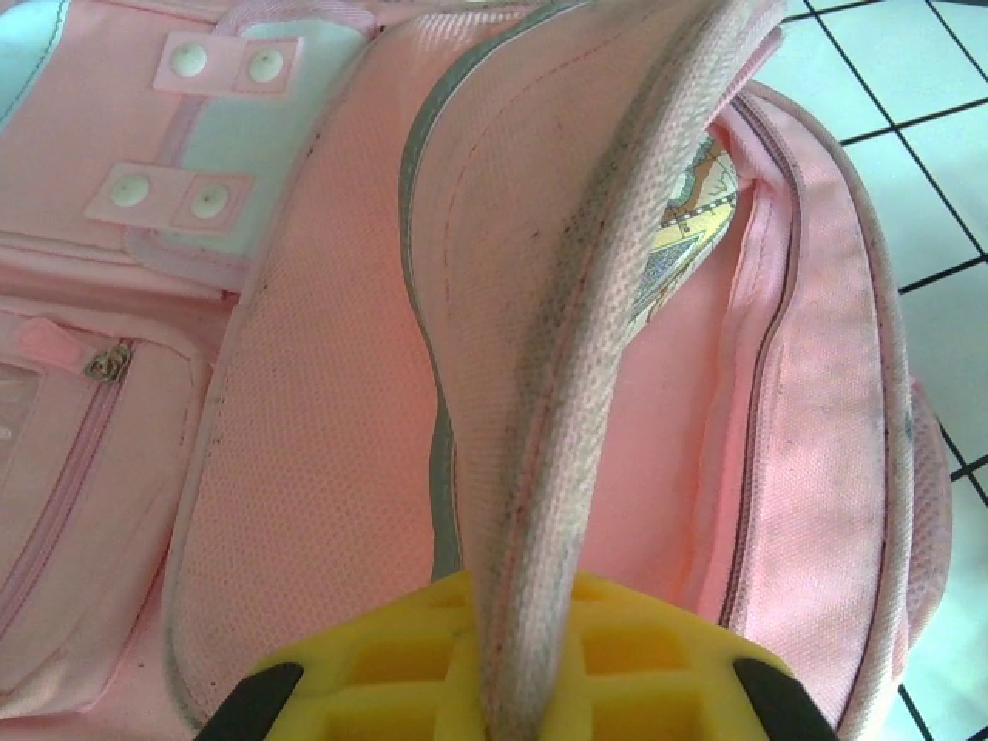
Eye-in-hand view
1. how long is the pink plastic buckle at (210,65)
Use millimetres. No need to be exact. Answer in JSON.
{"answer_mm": 60}
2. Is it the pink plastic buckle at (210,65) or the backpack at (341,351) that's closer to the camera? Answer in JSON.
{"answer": "backpack"}
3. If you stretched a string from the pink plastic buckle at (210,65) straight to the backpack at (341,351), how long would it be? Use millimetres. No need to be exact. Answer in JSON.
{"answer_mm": 177}
